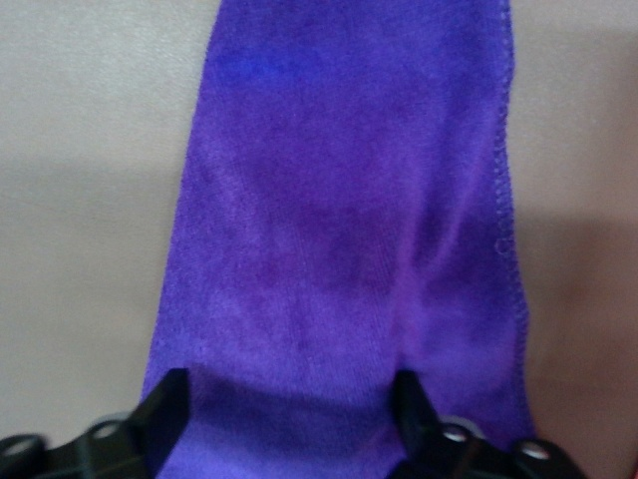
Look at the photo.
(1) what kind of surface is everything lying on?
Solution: a plain, beige-grey surface
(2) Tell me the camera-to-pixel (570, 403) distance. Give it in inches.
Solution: Approximately 6.2 inches.
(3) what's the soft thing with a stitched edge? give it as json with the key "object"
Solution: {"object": "cloth"}
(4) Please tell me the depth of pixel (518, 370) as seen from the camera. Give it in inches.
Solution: Approximately 5.8 inches.
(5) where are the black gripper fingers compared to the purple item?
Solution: the black gripper fingers are at the near end of the purple item, one towards each side.
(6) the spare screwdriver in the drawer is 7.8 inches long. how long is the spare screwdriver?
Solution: 7.8 inches
